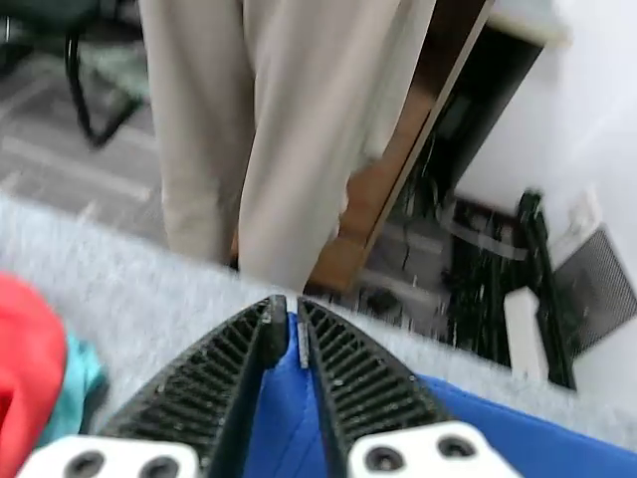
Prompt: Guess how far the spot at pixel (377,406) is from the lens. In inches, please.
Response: 3.4

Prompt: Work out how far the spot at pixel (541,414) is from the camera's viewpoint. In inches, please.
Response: 11.6

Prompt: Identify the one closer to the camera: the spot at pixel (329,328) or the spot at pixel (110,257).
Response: spot at pixel (329,328)

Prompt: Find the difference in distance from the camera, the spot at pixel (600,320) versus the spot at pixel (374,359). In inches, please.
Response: 35.6

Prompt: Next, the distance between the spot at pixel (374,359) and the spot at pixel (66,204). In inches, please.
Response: 56.2

